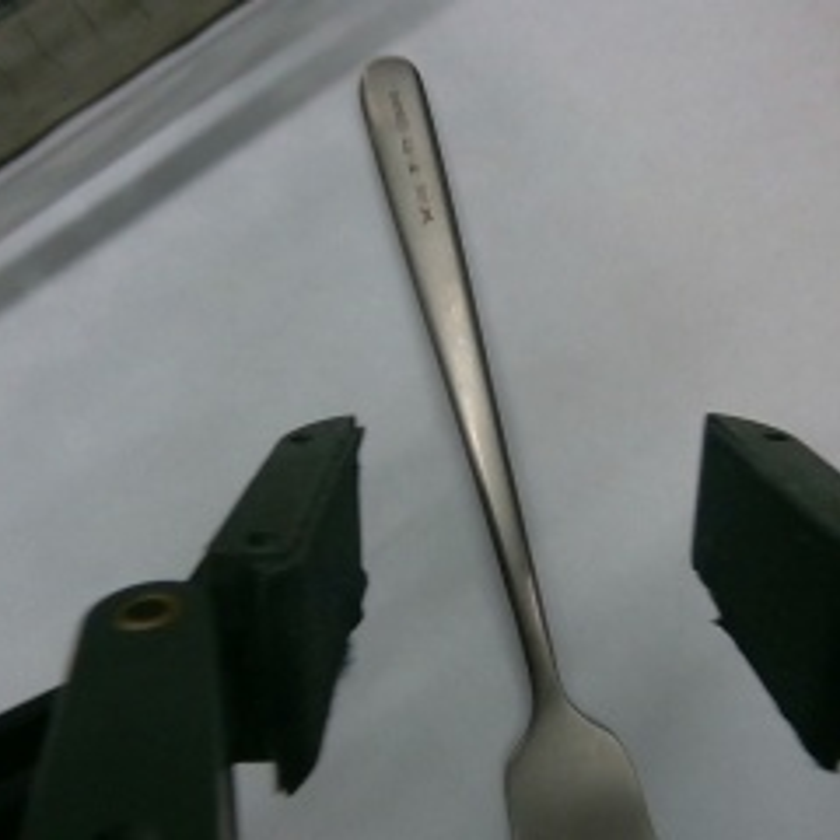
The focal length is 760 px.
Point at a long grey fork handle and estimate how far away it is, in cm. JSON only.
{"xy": [393, 99], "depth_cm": 15.3}
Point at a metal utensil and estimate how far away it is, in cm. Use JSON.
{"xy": [575, 796], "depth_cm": 13.0}
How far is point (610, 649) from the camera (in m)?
0.137
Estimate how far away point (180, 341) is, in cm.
14.6
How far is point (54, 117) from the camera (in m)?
0.147
